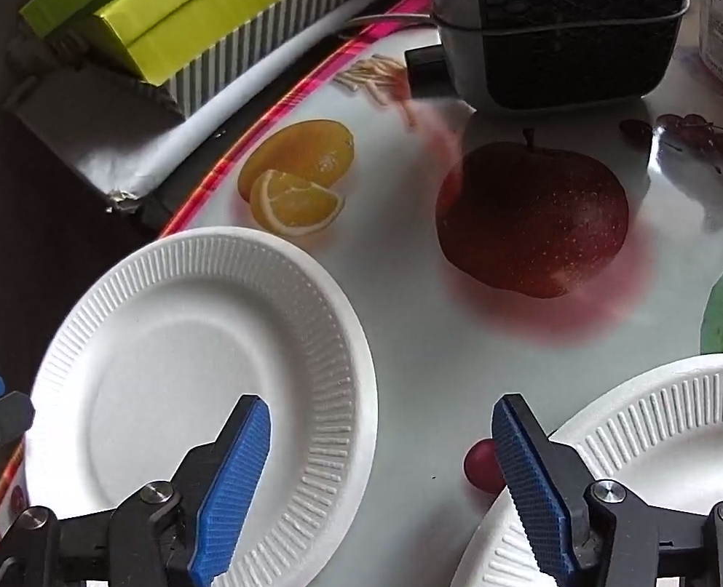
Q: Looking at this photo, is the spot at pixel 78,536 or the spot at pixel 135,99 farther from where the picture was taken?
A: the spot at pixel 135,99
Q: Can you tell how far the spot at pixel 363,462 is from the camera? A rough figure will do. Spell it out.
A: fourteen centimetres
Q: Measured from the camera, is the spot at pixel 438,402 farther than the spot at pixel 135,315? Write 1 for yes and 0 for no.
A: 0
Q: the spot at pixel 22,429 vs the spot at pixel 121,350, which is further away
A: the spot at pixel 121,350
